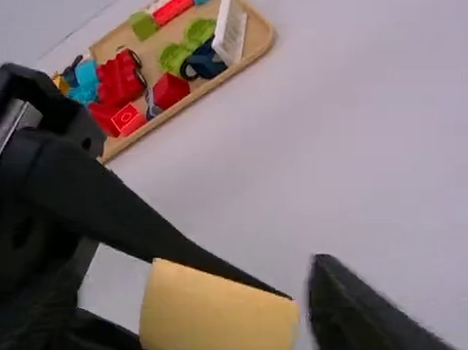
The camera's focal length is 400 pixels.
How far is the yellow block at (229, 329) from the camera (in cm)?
8.3
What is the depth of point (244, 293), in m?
0.084
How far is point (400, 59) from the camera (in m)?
0.361
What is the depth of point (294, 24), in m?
0.464
